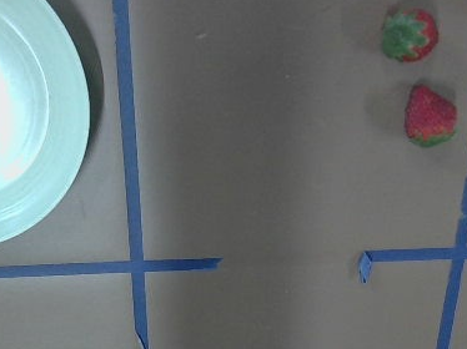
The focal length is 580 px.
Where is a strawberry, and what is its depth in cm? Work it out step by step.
Pixel: (408, 30)
Edge pixels: (410, 10), (410, 61)
Size in the image = 61 - 10 = 51 px
Actual size ≈ 3.0 cm
Distance = focal length × actual size / size in the image = 580 × 3.0 / 51 = 34.1 cm
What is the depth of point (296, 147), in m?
0.401
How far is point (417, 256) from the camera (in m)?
0.432
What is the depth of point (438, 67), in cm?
37.8
